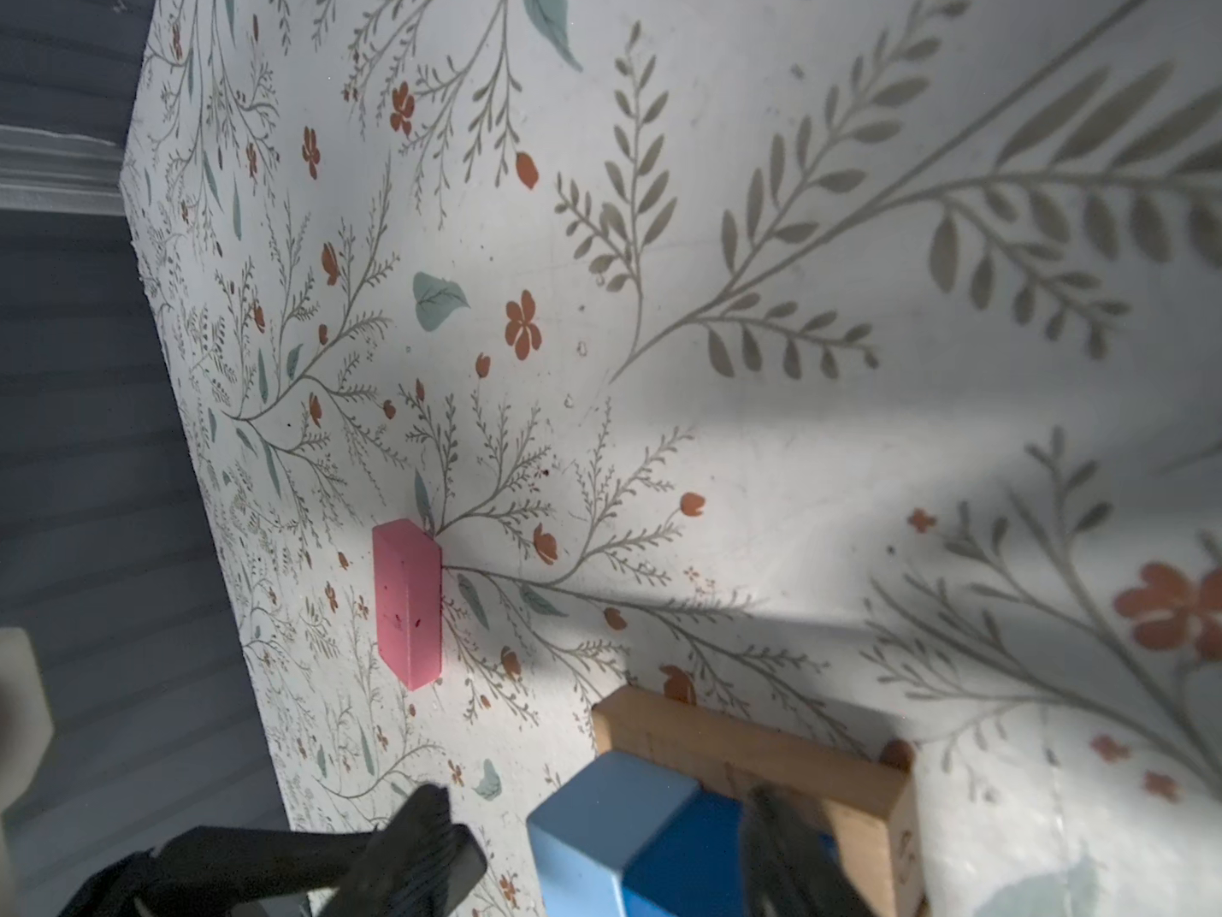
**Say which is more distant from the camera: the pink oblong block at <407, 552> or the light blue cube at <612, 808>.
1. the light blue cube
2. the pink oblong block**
2

